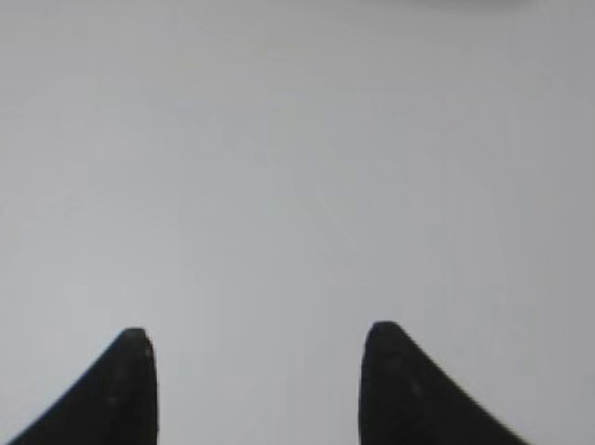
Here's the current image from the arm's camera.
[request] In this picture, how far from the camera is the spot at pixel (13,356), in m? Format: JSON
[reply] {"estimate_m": 0.333}
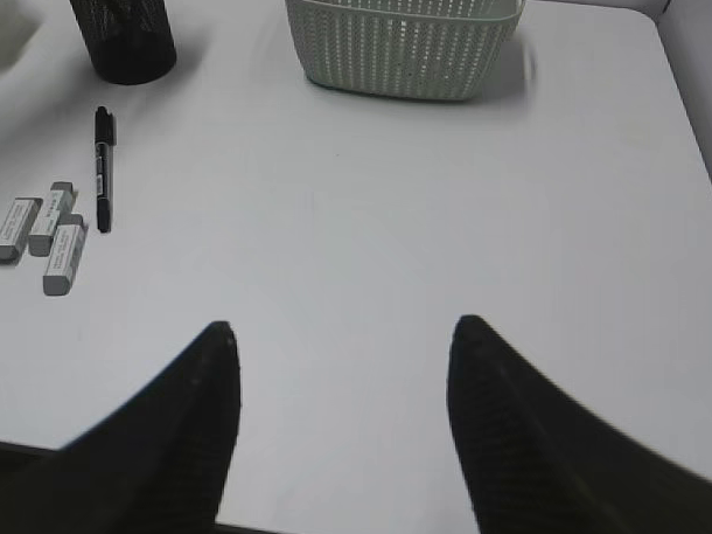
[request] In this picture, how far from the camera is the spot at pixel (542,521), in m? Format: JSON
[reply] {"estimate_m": 0.075}
